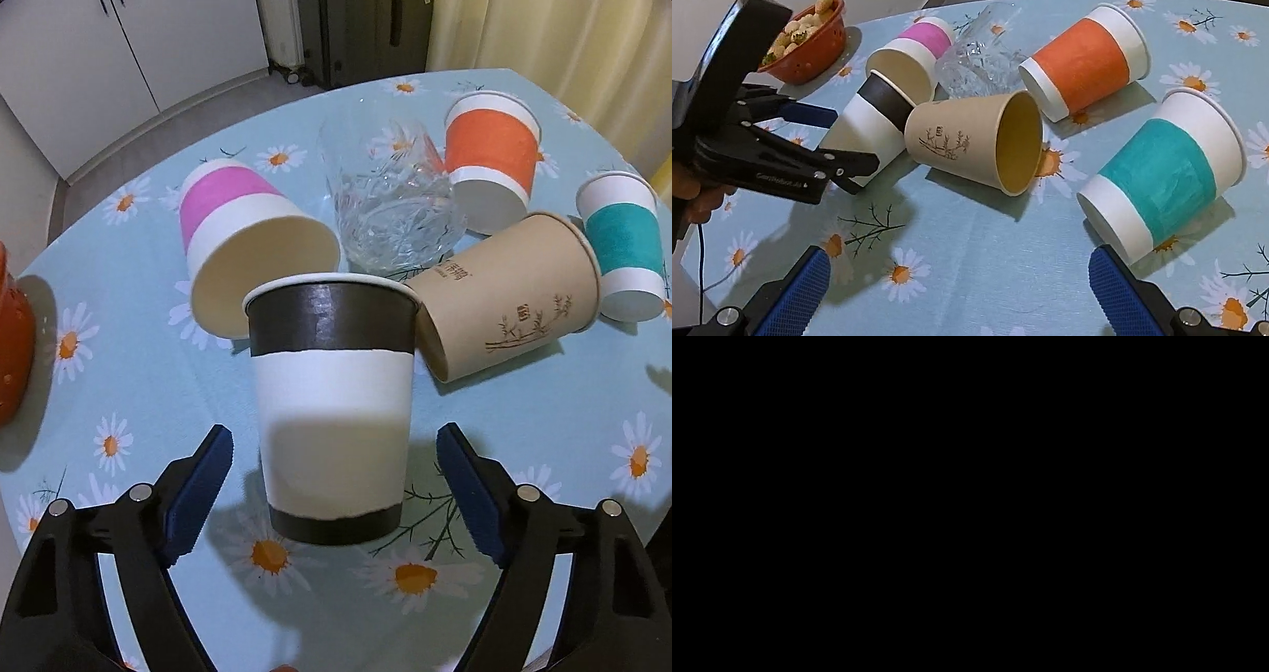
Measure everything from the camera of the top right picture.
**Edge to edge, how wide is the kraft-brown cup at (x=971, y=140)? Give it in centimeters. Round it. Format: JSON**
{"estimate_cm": 6}

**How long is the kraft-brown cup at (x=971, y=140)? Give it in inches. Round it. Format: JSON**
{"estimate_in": 4}

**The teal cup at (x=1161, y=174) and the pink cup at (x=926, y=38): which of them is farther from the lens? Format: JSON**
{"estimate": "pink cup"}

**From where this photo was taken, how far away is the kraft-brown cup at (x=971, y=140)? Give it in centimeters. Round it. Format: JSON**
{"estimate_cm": 20}

